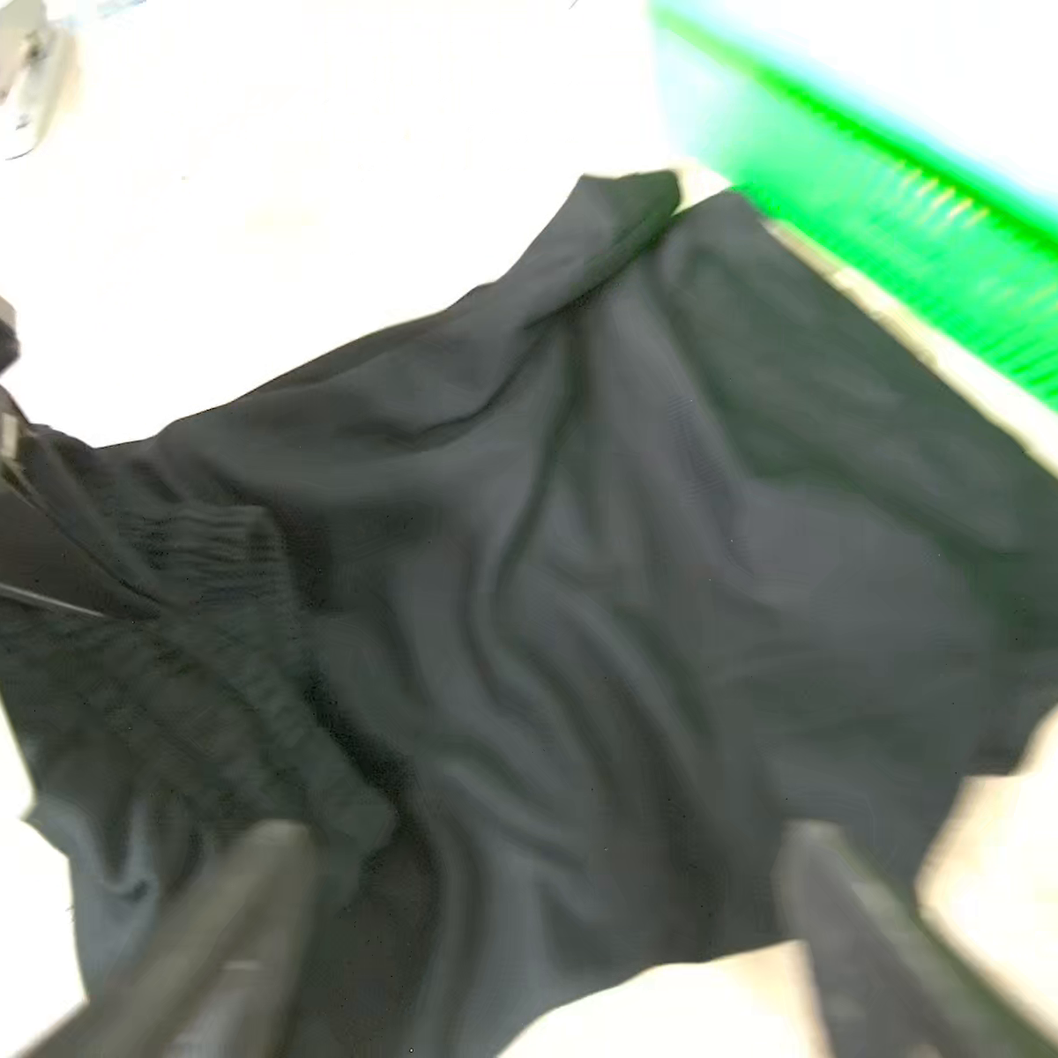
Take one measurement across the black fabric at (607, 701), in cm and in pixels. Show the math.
Actual size ≈ 25.5 cm
Edge pixels: (425, 319), (727, 951)
Apparent size = √((727 - 425)² + (951 - 319)²) = 700 px
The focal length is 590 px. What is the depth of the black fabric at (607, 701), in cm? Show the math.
Distance from the camera = focal length × actual size / apparent size = 590 × 25.5 / 700 = 21.5 cm
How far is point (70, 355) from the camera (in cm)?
32.8
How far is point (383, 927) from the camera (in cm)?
18.6
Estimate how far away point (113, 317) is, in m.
0.34
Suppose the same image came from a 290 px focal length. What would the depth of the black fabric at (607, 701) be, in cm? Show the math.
Distance from the camera = focal length × actual size / apparent size = 290 × 25.5 / 700 = 10.6 cm
